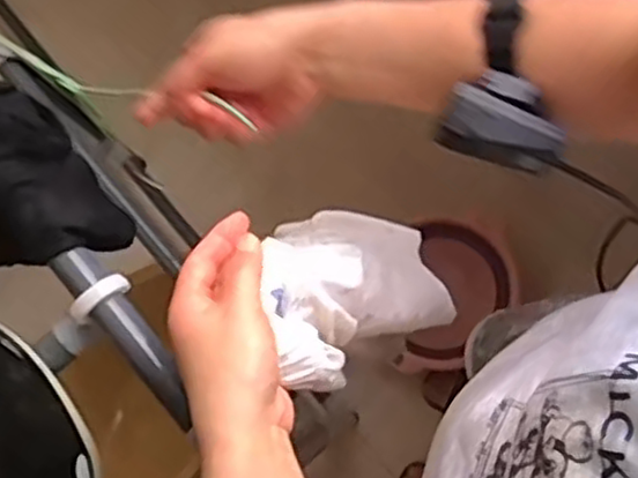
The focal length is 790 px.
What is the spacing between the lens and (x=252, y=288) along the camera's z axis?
0.434m

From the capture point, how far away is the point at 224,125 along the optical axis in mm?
517

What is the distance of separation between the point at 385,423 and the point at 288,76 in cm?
106.0

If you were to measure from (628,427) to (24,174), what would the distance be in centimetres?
41.2

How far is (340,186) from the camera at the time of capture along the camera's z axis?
1494 millimetres

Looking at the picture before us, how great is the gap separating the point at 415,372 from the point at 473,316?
0.260 metres

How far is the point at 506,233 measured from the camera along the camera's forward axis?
4.703ft

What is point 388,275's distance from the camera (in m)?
0.587

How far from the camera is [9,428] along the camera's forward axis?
49.1cm

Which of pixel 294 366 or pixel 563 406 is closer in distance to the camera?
pixel 563 406

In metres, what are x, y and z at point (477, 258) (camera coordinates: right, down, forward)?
(0.312, 0.037, 1.537)

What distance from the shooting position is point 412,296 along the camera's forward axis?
610mm

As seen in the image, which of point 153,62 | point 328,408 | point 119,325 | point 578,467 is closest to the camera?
point 578,467

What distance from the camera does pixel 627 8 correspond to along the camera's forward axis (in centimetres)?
44.0

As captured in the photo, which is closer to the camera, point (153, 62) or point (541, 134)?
point (541, 134)

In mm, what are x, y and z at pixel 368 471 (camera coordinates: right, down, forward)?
(91, 426, 1448)

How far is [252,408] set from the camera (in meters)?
0.403

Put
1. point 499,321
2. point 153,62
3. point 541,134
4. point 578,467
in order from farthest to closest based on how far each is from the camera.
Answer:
point 153,62 → point 499,321 → point 541,134 → point 578,467

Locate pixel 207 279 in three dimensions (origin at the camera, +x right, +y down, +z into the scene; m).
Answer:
(-0.065, 0.024, 0.470)

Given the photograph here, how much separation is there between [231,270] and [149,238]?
51.6 cm

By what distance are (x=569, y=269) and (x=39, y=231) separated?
3.635 ft

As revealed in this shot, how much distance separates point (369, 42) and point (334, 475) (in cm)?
109.1

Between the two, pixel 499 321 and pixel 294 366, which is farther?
pixel 499 321
